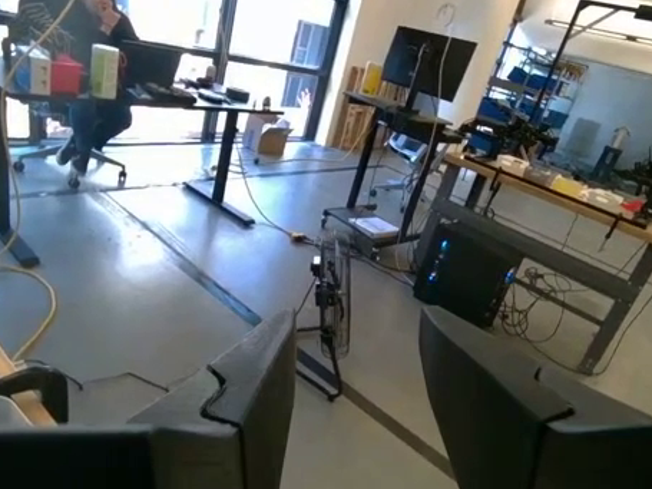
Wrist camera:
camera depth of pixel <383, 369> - 2.15 m
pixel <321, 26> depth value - 5.33 m
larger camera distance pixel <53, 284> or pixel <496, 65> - pixel <496, 65>
